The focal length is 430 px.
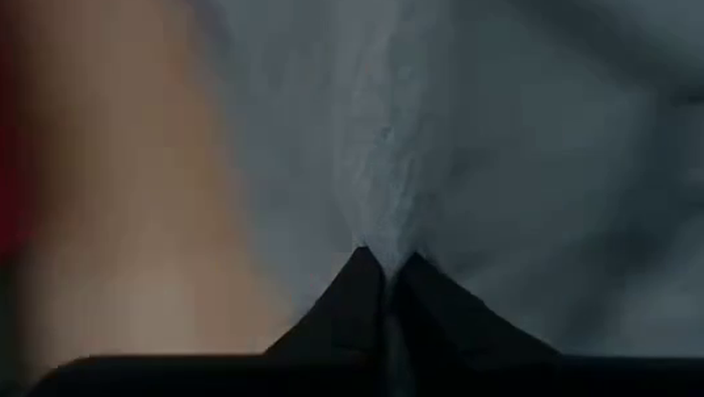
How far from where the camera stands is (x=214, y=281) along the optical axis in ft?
0.841

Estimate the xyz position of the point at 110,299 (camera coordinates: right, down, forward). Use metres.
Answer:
(-0.158, 0.066, 0.278)

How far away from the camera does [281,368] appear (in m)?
0.034

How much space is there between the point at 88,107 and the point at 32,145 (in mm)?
55

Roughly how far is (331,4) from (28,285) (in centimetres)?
28.1

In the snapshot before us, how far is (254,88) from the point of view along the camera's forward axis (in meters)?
0.244

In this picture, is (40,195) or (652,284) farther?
(40,195)

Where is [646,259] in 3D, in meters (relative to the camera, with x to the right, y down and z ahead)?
(0.136, 0.028, 0.193)

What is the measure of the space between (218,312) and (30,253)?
0.153 meters

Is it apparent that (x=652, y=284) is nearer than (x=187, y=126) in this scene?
Yes

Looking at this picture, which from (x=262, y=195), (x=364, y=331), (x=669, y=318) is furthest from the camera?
(x=262, y=195)

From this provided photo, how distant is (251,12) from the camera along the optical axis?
0.243 meters

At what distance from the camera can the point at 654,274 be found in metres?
0.192

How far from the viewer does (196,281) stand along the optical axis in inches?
10.23

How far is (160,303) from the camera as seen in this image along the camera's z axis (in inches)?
10.53

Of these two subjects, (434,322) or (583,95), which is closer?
(434,322)

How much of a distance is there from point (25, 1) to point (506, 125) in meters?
0.330

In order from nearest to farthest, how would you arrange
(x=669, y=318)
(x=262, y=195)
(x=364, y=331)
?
(x=364, y=331)
(x=669, y=318)
(x=262, y=195)

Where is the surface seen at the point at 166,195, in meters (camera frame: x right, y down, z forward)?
(-0.116, -0.002, 0.265)

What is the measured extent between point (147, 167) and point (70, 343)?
135 millimetres

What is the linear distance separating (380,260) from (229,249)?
17.5 centimetres

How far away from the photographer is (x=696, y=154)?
18.7 cm

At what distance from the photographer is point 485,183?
20.4 centimetres
